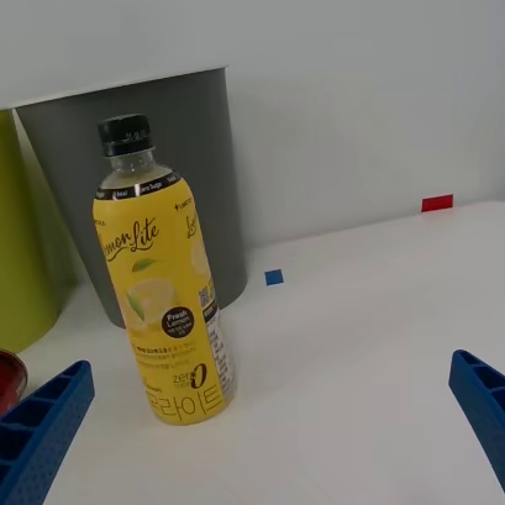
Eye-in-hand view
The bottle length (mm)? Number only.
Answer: 207
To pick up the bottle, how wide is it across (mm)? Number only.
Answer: 60
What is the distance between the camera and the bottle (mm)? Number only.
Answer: 284
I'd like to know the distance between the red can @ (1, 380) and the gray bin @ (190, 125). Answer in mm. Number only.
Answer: 249
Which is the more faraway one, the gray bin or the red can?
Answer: gray bin
